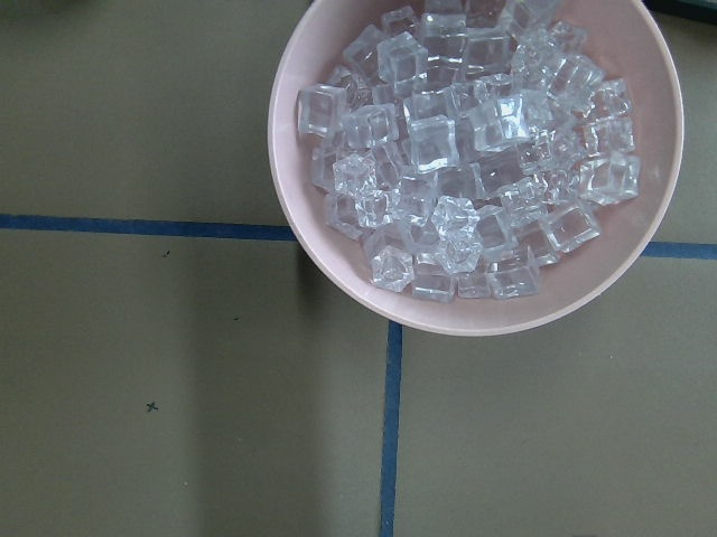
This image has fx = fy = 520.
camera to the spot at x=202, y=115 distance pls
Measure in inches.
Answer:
13.9 in.
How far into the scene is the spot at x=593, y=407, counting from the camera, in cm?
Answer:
35.3 cm.
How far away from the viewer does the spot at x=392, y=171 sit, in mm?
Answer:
289 mm.
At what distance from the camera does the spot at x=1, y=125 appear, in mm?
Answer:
358 mm.
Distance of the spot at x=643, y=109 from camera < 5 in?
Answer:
Nope.
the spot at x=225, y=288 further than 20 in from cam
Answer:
Nope.
